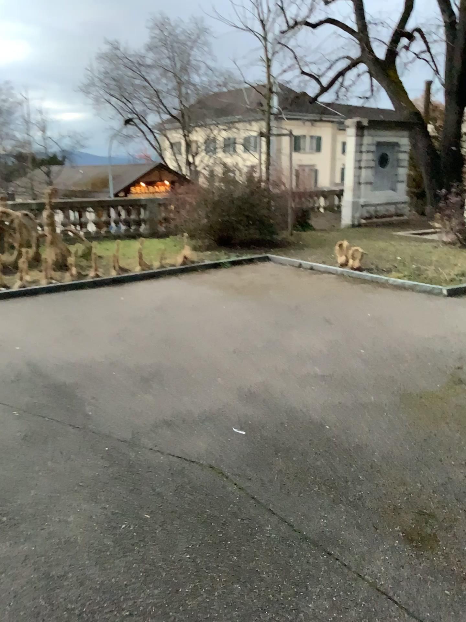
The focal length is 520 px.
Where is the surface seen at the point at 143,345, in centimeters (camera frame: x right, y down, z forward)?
(-78, 36, 454)

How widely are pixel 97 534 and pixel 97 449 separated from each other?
28.3 inches

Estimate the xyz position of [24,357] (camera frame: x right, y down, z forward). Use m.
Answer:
(-1.73, 0.44, 4.30)

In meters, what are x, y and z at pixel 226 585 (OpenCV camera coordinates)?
(-0.02, 1.05, 1.92)

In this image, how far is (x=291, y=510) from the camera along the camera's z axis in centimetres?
232

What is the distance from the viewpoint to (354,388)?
3.58m

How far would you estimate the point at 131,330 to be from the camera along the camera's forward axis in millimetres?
4949

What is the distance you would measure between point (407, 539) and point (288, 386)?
160cm

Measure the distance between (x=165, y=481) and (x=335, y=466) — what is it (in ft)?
2.85

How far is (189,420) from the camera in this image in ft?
10.5

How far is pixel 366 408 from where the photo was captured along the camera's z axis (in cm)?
330

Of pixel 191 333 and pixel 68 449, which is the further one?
pixel 191 333

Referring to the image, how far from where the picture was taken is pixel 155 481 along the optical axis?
2559 mm

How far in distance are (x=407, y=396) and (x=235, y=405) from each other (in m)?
1.16

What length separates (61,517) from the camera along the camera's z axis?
2.30m

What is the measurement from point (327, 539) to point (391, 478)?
57 centimetres

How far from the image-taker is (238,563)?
2.02m

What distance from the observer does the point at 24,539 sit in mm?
2164

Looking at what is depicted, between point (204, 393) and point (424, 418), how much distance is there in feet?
4.70
